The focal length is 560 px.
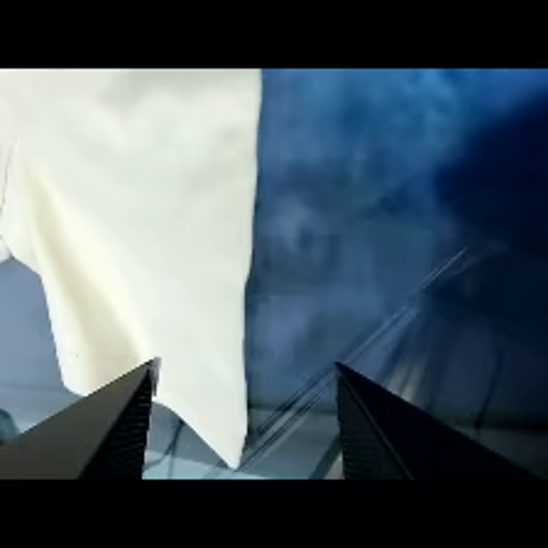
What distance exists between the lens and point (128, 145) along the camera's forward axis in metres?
0.226

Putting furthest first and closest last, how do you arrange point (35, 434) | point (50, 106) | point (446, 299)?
1. point (50, 106)
2. point (446, 299)
3. point (35, 434)

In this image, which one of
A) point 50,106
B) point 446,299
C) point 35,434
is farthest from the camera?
point 50,106

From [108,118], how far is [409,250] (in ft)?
0.433

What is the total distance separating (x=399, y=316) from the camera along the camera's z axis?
0.614ft

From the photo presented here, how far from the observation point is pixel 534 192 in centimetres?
14.4

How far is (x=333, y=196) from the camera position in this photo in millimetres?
180

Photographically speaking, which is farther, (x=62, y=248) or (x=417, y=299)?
(x=62, y=248)

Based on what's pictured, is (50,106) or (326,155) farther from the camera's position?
(50,106)

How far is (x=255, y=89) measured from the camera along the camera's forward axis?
0.574 ft

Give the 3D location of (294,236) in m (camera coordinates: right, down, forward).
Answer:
(0.020, -0.024, 0.199)

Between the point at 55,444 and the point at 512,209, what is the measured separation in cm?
12.7

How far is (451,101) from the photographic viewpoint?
0.146 m

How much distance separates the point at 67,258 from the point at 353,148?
165 millimetres

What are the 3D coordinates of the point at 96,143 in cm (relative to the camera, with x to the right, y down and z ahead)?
(-6.0, -6.9, 23.9)

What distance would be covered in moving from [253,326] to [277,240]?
0.047m

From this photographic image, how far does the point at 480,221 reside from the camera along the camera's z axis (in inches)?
6.13

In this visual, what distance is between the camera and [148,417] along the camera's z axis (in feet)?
0.529

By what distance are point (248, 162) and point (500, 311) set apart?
93mm

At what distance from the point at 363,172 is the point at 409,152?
0.015 meters

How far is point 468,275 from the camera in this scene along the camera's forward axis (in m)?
0.165

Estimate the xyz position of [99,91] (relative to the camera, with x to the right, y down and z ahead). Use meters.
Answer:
(-0.055, -0.085, 0.224)

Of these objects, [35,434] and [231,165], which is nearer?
[35,434]
